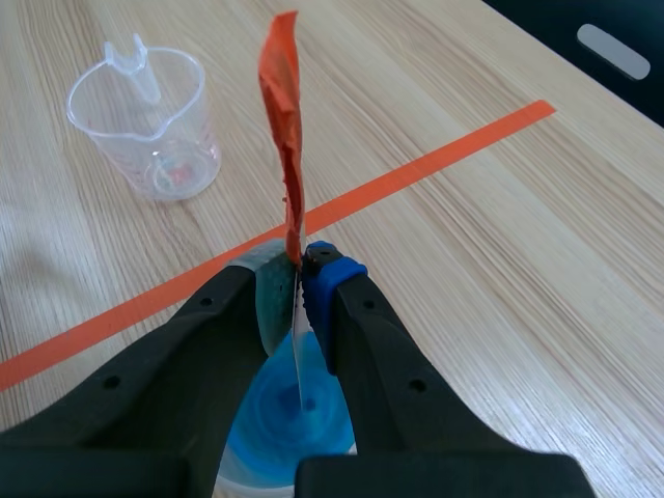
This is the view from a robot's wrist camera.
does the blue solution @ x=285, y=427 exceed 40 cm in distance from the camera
No

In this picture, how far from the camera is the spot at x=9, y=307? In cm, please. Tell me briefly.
From the viewpoint of this photo, the spot at x=9, y=307 is 29.2 cm away.

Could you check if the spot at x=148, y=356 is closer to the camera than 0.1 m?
Yes

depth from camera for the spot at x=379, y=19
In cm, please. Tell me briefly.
The spot at x=379, y=19 is at a depth of 45.1 cm.

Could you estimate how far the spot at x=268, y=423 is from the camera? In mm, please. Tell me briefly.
Seen from the camera, the spot at x=268, y=423 lies at a depth of 236 mm.

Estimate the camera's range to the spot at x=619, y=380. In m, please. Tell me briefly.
Along the camera's viewing axis, the spot at x=619, y=380 is 0.255 m out.

